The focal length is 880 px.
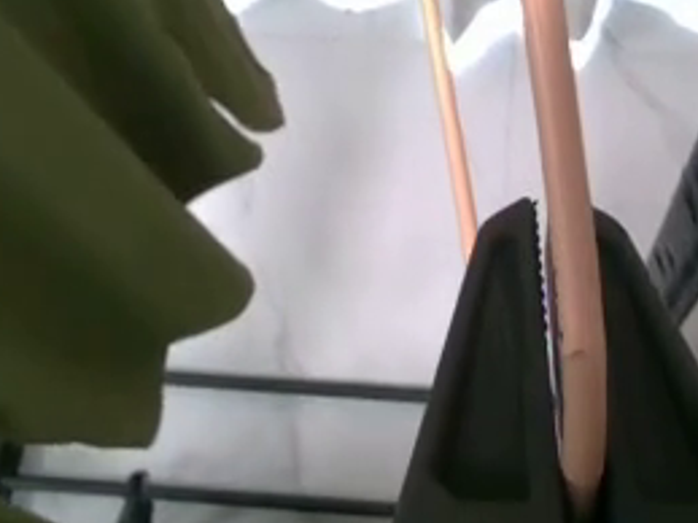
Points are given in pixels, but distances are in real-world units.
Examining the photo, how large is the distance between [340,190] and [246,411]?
0.334m

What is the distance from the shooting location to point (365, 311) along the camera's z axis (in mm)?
1188

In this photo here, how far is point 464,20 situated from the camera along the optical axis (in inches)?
51.63

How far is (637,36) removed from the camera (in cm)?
134.1

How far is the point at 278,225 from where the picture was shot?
4.101 feet

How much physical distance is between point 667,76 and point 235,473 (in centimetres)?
86.6

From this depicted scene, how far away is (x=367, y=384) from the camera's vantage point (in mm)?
1145

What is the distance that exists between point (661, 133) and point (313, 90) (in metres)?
0.533

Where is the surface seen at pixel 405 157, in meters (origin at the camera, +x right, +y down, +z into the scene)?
(0.082, -0.152, 1.270)

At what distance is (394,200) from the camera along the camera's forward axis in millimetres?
1244

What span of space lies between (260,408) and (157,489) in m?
0.156

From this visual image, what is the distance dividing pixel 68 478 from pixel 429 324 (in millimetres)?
494

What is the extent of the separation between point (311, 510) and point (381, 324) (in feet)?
0.837

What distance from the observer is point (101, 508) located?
113.3 centimetres

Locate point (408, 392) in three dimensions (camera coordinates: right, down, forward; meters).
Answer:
(0.076, 0.167, 1.125)

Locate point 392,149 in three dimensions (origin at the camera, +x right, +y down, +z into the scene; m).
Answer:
(0.063, -0.164, 1.274)

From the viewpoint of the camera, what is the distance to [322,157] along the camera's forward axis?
127.8 cm

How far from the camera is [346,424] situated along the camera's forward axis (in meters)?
1.128
